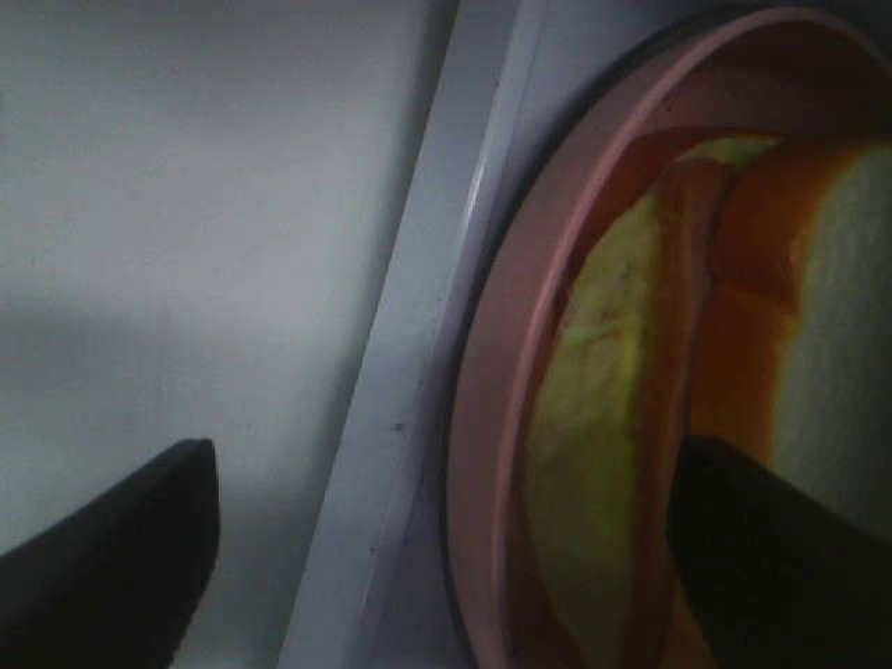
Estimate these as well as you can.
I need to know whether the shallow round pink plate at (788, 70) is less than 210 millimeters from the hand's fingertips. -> Yes
